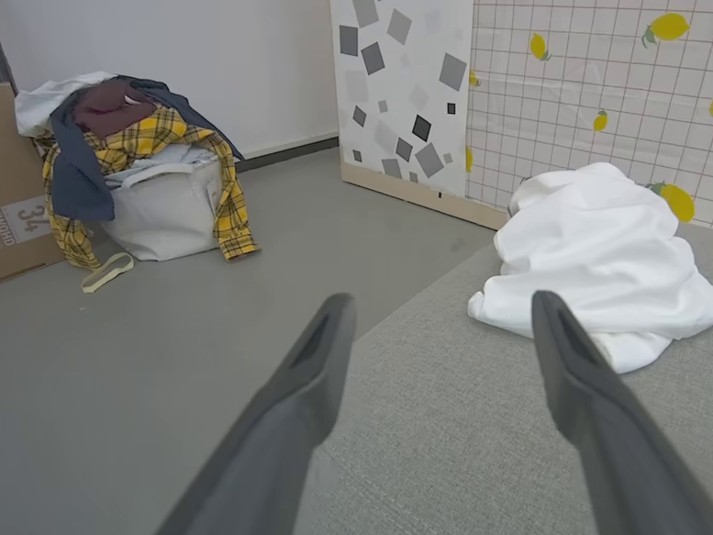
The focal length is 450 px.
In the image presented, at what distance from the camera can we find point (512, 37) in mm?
1019

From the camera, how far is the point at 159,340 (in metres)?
0.99

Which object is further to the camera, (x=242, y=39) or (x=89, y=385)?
(x=242, y=39)

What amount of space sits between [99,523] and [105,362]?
37.7cm

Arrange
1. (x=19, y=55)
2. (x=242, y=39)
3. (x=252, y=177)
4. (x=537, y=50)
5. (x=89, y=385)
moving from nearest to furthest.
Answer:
1. (x=89, y=385)
2. (x=537, y=50)
3. (x=19, y=55)
4. (x=242, y=39)
5. (x=252, y=177)

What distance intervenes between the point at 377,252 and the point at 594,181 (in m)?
0.86

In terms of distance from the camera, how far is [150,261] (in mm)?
1302

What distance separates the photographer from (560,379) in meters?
0.08

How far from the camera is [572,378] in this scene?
7.4cm

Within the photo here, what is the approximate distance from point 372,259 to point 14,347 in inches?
31.69

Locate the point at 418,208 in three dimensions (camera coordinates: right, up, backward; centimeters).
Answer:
(20.7, 19.4, -145.9)

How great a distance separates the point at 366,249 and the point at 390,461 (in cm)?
99.0

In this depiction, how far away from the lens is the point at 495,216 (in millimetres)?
1254

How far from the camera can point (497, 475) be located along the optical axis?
0.25 m

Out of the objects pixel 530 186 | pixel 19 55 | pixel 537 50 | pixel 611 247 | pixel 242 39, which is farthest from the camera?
pixel 242 39

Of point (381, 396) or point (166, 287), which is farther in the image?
point (166, 287)

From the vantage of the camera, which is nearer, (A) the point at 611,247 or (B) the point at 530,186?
(A) the point at 611,247

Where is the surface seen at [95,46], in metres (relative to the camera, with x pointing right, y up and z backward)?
(-0.752, 0.645, -1.415)

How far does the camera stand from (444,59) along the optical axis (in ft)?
3.84

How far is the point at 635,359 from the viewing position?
28.8 centimetres

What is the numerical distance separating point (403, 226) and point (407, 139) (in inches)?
10.51

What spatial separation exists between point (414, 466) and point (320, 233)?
1.12 metres

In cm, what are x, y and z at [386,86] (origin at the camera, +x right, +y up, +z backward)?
(9.4, 54.3, -135.3)
